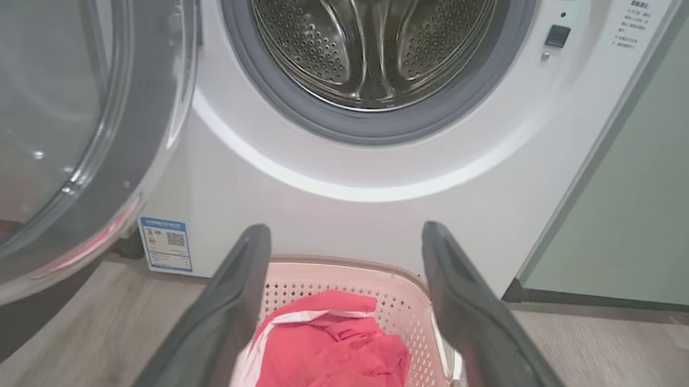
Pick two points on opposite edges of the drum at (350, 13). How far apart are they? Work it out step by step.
True size ≈ 27.1 cm
Edge pixels: (253, 13), (493, 13)
Size in pixels = 493 - 253 = 240 px
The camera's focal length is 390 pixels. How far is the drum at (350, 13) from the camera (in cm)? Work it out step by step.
Distance from the camera = focal length × true size / size in pixels = 390 × 27.1 / 240 = 44.0 cm
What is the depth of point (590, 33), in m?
0.423
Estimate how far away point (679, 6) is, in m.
0.409
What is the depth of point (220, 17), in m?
0.428
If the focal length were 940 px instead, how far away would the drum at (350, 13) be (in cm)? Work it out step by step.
Distance from the camera = focal length × true size / size in pixels = 940 × 27.1 / 240 = 106.1 cm
